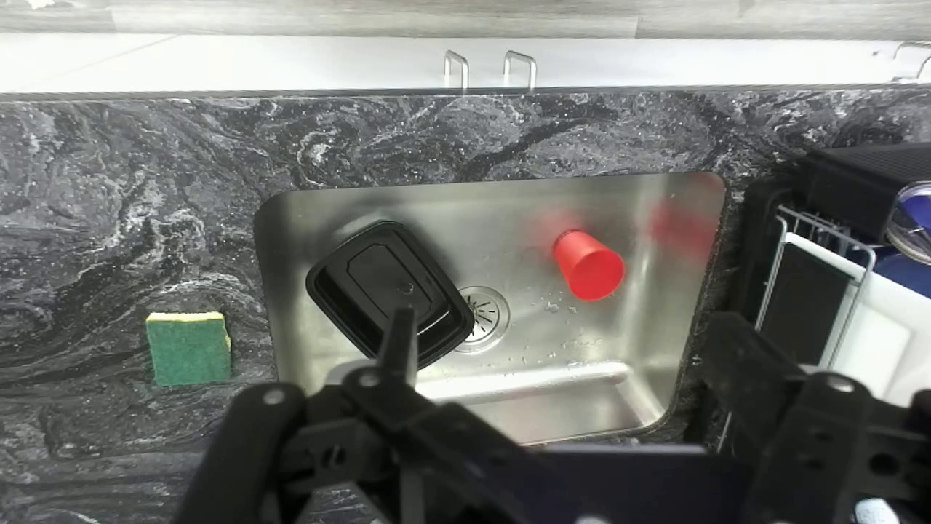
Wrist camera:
the sponge at (191, 351) est. width (inches): 3
the counter at (145, 203) z distance from camera (inches): 19
the steel sink at (510, 226) distance from lens (inches): 28
far object the sponge at (191, 351) vs the worktop at (81, 203): sponge
